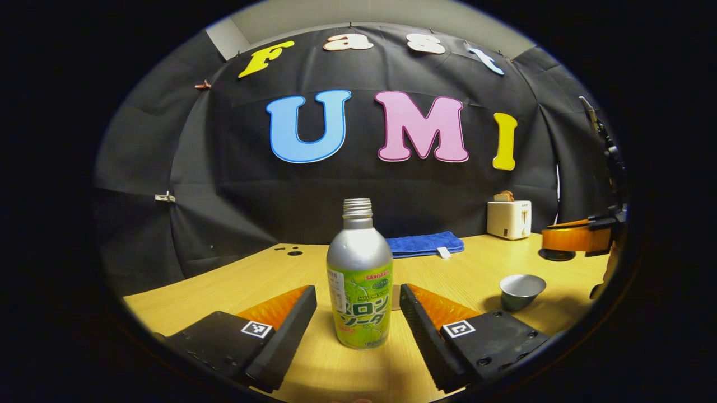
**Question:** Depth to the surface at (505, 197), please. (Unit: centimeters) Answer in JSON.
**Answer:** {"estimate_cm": 57.6}

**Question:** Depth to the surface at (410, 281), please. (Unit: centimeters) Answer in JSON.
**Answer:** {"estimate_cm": 36.6}

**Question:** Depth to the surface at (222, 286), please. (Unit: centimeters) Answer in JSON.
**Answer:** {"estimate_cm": 29.7}

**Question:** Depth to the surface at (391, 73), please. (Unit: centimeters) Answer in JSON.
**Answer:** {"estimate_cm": 52.8}

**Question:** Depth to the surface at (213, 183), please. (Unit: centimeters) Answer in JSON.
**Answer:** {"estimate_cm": 57.9}

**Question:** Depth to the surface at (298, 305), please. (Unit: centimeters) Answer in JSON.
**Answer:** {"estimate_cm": 10.2}

